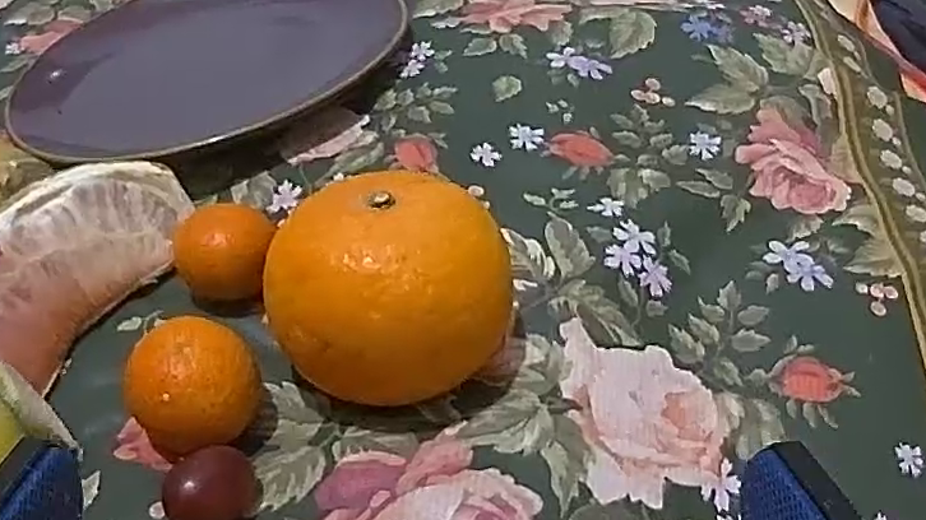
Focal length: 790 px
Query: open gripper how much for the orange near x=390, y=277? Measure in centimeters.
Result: 6.3 cm
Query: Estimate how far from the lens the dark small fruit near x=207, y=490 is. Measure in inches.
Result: 6.9 in
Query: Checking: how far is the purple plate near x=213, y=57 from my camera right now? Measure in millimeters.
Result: 371 mm
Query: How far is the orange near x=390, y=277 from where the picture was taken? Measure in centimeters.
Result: 18.7 cm
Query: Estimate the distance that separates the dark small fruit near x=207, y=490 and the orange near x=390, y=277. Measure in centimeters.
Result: 6.7 cm
